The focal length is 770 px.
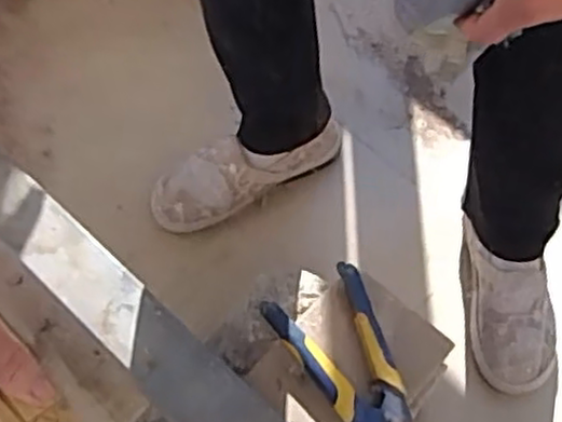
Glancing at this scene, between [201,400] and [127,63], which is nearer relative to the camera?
[201,400]

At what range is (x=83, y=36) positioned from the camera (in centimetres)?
104.8

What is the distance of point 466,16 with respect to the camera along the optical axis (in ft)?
1.678

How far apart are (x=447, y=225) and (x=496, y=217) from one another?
4.85 inches

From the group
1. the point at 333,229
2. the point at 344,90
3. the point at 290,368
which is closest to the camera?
the point at 290,368

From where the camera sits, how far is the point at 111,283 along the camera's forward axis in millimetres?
613

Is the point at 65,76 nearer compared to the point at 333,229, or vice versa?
the point at 333,229

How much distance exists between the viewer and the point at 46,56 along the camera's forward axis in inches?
40.46

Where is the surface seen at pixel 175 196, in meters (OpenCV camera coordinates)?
(-0.118, -0.015, 0.860)

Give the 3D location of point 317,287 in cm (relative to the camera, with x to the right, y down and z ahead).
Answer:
(3.4, 7.1, 70.2)

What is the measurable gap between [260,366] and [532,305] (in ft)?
1.074

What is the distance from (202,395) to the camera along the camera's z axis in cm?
56.7

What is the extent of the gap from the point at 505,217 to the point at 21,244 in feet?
1.491

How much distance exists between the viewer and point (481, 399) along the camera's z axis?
2.627ft

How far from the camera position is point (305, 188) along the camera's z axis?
91.5 cm

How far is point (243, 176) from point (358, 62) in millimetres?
269

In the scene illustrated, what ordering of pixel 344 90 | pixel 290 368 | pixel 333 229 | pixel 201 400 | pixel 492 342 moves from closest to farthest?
pixel 201 400 → pixel 290 368 → pixel 492 342 → pixel 333 229 → pixel 344 90

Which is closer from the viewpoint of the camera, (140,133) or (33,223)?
(33,223)

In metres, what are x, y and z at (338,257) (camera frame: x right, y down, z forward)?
(0.066, 0.054, 0.879)

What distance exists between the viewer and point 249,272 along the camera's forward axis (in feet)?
2.792

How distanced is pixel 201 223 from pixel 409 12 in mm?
411

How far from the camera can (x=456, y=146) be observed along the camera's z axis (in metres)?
0.937

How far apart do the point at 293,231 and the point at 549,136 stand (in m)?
0.313
